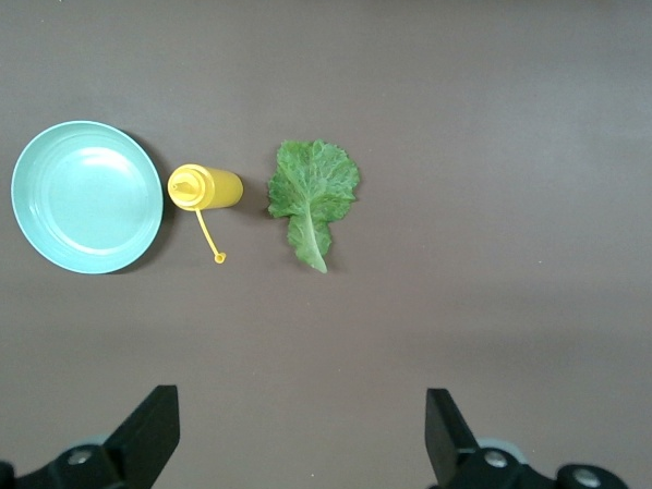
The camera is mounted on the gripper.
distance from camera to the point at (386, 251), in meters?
Roughly 0.572 m.
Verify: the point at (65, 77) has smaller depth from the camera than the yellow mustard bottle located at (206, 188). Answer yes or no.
No.
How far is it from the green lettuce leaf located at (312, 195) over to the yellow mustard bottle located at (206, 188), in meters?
Roughly 0.157 m.
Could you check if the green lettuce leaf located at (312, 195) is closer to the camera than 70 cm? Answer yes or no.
Yes.
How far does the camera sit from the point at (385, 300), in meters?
Roughly 0.581 m.
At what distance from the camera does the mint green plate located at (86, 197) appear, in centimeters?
Roughly 57.1 cm.
